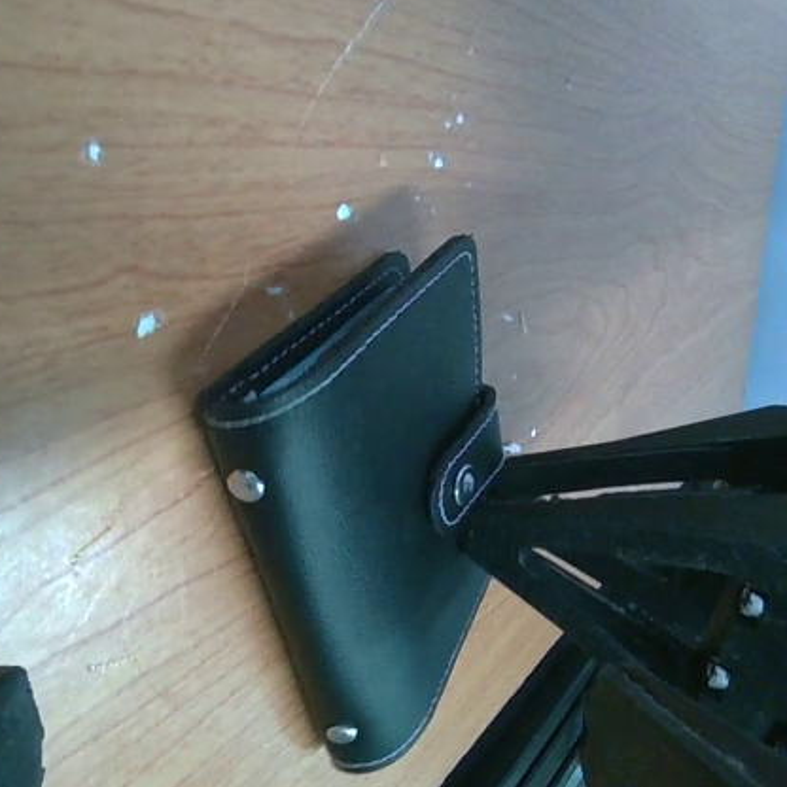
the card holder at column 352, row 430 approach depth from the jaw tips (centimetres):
6
